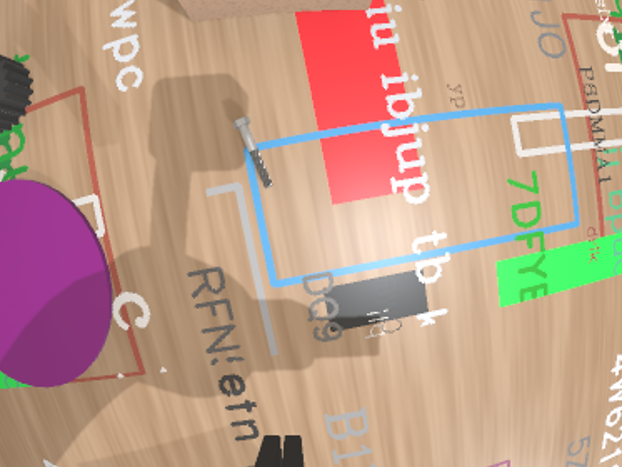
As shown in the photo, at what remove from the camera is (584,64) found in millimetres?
168

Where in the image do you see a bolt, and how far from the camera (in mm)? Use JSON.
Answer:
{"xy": [252, 149], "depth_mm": 165}

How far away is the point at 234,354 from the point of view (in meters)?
0.18

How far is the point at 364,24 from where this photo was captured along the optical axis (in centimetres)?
16.6

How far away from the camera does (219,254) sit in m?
0.17

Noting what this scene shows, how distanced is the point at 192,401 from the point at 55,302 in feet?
0.26

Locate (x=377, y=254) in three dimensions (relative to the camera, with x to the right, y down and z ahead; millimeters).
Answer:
(28, 9, 175)

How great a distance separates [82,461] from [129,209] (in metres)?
0.14

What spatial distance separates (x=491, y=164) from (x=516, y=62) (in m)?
0.05

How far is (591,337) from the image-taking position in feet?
0.60

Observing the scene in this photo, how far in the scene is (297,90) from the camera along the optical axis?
16.8 cm

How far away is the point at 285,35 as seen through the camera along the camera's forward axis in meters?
0.17

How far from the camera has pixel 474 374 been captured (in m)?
0.18

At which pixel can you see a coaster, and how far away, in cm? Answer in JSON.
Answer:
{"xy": [32, 282], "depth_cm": 16.9}

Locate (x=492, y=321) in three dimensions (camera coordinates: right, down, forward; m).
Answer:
(0.084, 0.040, 0.179)

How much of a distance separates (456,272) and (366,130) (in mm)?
72
